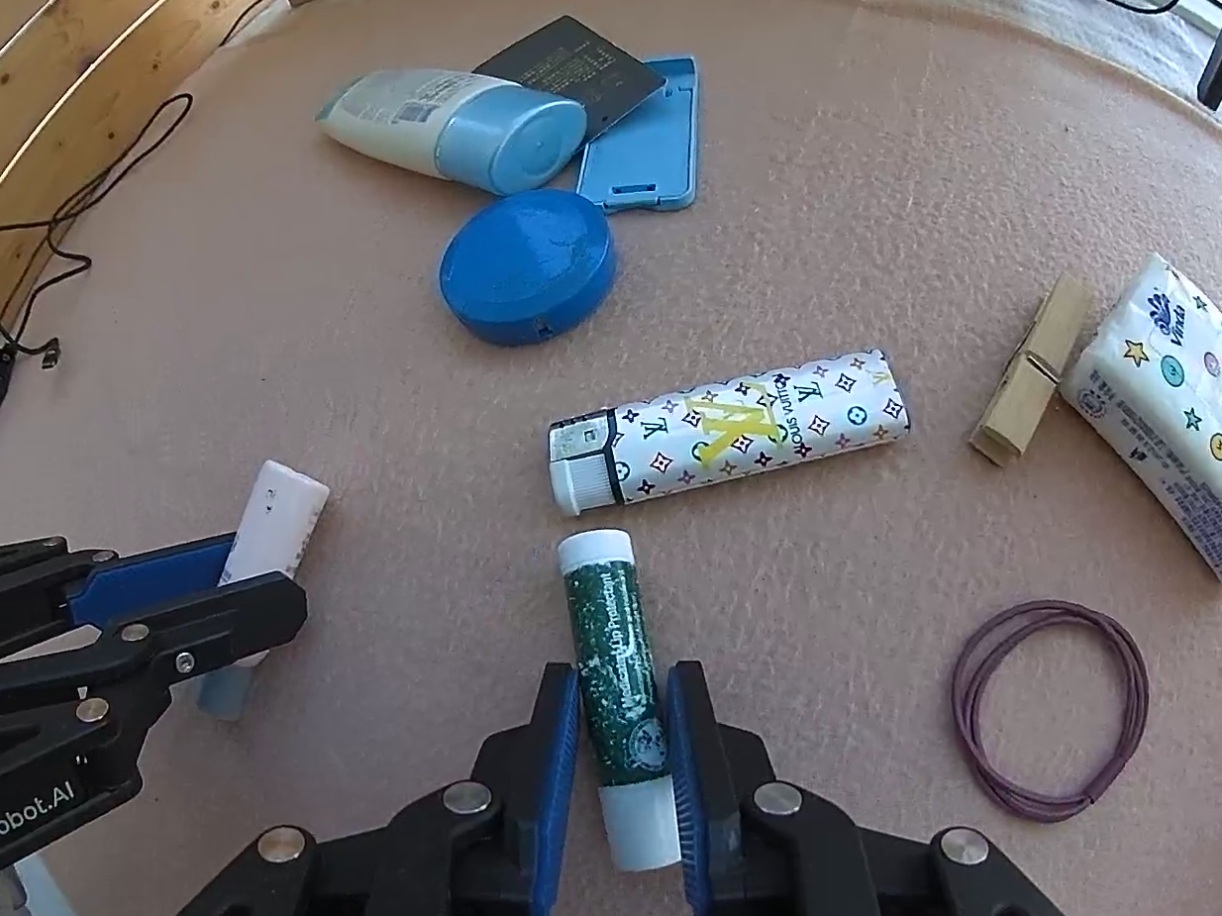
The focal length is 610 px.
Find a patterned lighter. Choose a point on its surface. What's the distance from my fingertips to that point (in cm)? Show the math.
Where the fingertips would meet: at (625, 693), depth ≈ 12.9 cm
Patterned lighter: at (728, 442), depth ≈ 12.7 cm
Forward = object depth - fingertip depth = 12.7 - 12.9 = -0.2 cm
Right of the fingertips ≈ 2.2 cm
Down from the fingertips ≈ -5.4 cm
Straight-line distance = √(forward² + right² + down²) = √((-0.2)² + 2.2² + (-5.4)²) = 5.8 cm
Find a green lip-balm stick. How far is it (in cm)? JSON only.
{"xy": [619, 660], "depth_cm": 11.4}
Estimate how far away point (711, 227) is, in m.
0.156
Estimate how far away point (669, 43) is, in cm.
18.9
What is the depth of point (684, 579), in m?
0.132
